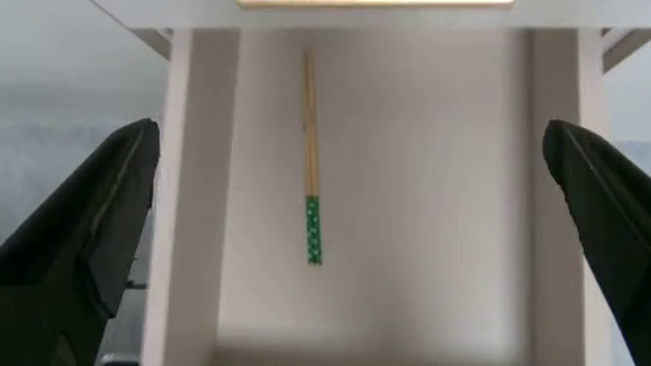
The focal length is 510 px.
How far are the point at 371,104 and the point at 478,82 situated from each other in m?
0.116

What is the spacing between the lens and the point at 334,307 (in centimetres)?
54.4

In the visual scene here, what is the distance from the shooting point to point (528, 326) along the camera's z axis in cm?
51.2

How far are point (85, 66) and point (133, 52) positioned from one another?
65 mm

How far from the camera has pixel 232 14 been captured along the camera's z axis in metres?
0.314

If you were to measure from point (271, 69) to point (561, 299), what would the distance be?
0.366m

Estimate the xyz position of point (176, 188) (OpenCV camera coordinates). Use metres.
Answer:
(-0.129, 0.004, 0.439)

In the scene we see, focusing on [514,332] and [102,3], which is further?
[514,332]

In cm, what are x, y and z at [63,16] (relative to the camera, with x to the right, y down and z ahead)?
(-16.9, -10.7, 31.7)

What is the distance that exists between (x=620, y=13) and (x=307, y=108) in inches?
13.22

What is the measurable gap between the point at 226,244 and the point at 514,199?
0.310 m

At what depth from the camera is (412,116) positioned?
555 mm

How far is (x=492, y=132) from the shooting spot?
546mm

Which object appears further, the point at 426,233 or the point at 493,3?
the point at 426,233

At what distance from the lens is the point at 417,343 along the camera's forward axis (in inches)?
20.85

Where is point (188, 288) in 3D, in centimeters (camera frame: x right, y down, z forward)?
(-12.6, 9.6, 47.5)

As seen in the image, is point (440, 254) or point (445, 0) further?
point (440, 254)

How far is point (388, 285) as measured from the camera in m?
0.540

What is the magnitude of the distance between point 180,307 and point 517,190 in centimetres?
35.4

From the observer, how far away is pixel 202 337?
0.512 metres

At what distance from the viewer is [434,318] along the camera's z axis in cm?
53.0
